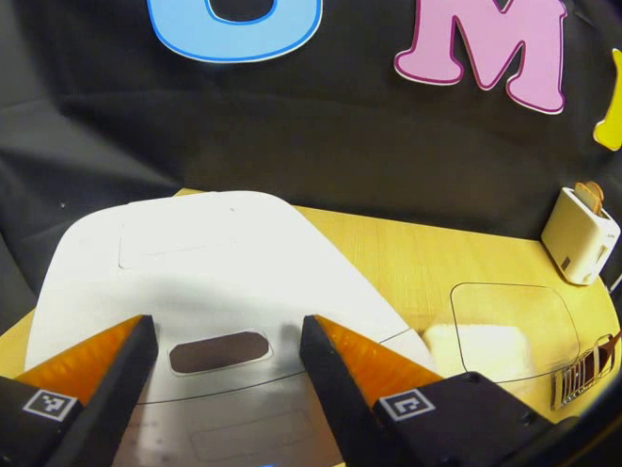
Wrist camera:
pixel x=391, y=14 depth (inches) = 12.5
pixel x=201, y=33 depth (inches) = 13.6
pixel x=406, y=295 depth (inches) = 20.1
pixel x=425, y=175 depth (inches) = 20.6
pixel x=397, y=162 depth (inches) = 20.1
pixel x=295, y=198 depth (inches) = 23.9
